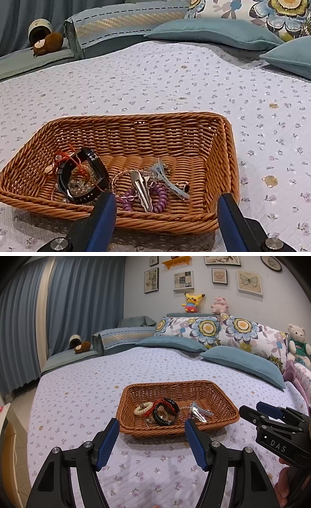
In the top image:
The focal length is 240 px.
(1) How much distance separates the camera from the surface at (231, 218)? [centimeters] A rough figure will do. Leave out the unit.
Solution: 9
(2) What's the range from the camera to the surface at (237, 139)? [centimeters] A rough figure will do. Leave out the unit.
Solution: 39
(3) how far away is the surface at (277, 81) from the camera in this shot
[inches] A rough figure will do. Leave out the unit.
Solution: 23
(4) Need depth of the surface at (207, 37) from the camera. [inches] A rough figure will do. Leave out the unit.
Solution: 33
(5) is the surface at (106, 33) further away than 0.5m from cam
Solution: Yes
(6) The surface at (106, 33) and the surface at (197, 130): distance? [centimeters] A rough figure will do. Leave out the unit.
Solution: 95
